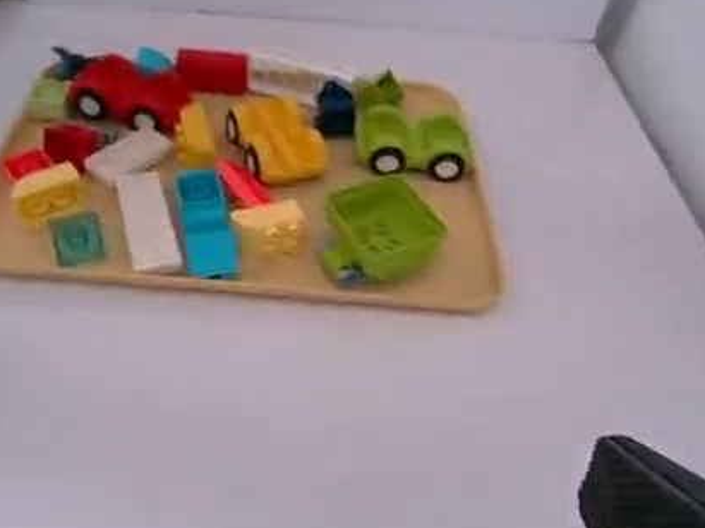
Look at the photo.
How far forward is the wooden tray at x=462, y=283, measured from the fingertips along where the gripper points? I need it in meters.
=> The along-axis distance from the fingertips to the wooden tray at x=462, y=283 works out to 0.337 metres.
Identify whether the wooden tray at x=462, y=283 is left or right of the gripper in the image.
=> To bring the tool in line with the wooden tray at x=462, y=283, nudge it right.
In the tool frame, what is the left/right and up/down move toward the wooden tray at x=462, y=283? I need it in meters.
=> In the gripper's own frame, pointing the fingers straight at the wooden tray at x=462, y=283 calls for a shift of 0.131 metres to the right and 0.164 metres down.
